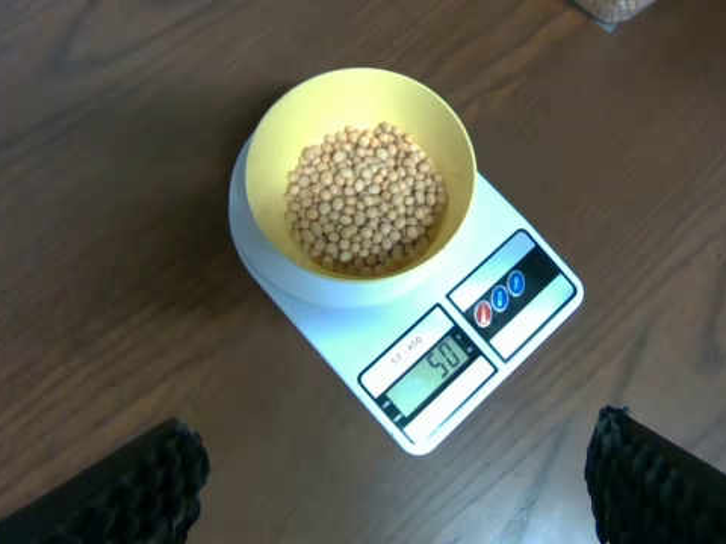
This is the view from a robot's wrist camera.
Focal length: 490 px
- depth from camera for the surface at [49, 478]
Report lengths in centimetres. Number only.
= 30.5
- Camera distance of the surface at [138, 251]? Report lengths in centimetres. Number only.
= 33.7
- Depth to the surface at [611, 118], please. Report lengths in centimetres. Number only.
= 34.8
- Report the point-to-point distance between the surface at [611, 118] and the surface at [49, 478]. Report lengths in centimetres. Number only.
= 44.1
